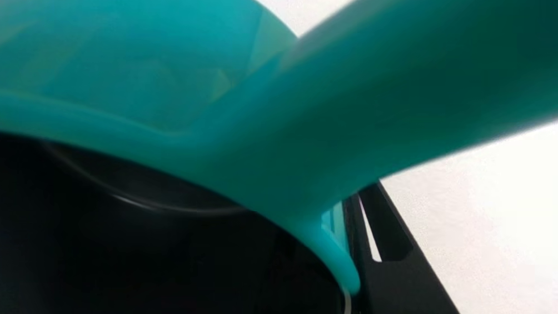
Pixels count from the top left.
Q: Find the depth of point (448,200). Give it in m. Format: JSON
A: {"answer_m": 0.150}
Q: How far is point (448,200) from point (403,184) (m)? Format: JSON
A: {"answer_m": 0.020}
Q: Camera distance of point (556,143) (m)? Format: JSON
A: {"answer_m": 0.143}
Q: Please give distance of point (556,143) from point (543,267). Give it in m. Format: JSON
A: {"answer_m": 0.053}
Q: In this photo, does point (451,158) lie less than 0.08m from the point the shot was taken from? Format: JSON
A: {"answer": false}
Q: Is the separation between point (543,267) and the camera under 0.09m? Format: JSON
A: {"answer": false}
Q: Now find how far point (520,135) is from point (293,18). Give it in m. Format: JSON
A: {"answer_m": 0.113}
